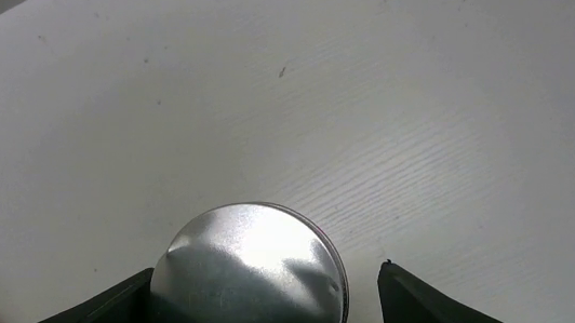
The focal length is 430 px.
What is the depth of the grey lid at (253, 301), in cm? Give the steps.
Physical size: about 5.7 cm
Edge pixels: (151, 301), (347, 301)
Apparent size = 347 - 151 = 196 px
Depth = focal length * physical size / apparent size = 430 * 5.7 / 196 = 12.5 cm
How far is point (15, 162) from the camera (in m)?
0.299
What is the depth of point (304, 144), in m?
0.278
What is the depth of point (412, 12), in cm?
27.9
